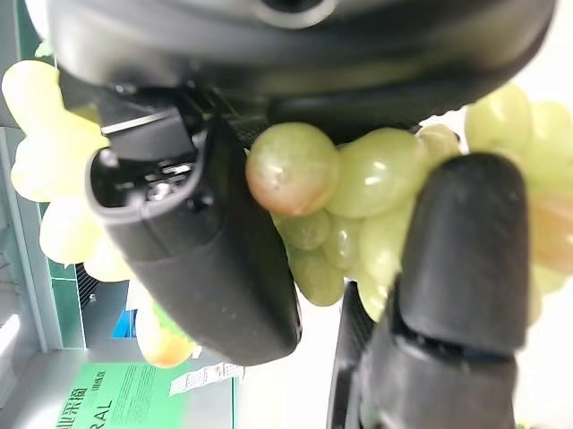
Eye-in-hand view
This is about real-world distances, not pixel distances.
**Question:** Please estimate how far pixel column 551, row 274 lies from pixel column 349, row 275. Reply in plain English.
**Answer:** I'd say 5.5cm.

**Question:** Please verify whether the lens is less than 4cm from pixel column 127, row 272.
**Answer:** No.

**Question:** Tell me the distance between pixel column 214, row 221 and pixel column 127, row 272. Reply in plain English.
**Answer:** About 5.1cm, straight-line.

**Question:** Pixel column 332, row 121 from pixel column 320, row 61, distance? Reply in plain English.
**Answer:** Approximately 1.7cm.

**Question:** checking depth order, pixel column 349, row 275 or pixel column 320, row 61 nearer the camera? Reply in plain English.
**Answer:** Going with pixel column 320, row 61.

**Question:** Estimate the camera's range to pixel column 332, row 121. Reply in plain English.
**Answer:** The camera is 6.2cm from pixel column 332, row 121.

